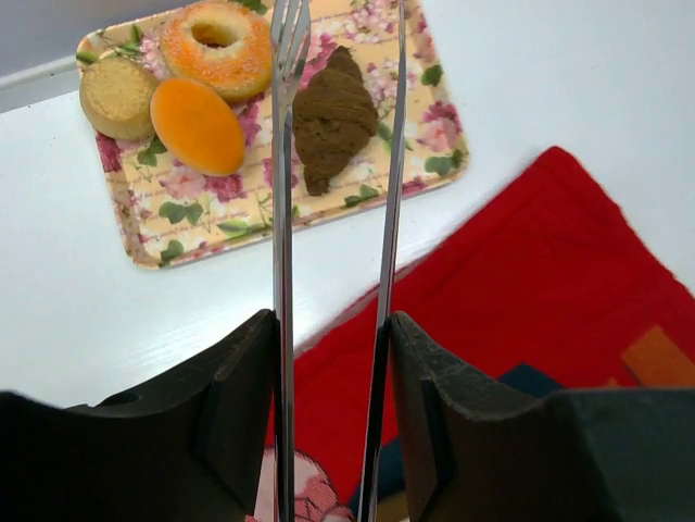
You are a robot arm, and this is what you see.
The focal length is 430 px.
what is distance of the sugared donut at column 217, row 44 to the camera
Use a full sentence. Answer: Looking through the camera, the sugared donut at column 217, row 44 is about 13.6 inches away.
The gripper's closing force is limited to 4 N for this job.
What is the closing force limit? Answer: The closing force limit is 4 N.
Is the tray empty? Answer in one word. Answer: No
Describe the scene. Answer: A floral tray holding four bread-like or pastry-like items sits on a white surface. A red cloth with colored patches lies nearby. A black gripper holding long metal tongs reaches in from the bottom of the view.
How much distance lies between the sugared donut at column 217, row 44 and the orange oval bread at column 196, row 125, point to point? Use a full sentence. Answer: As the crow flies, the sugared donut at column 217, row 44 to the orange oval bread at column 196, row 125 is 3.2 inches.
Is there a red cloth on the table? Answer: Yes, a red cloth lies on the table.
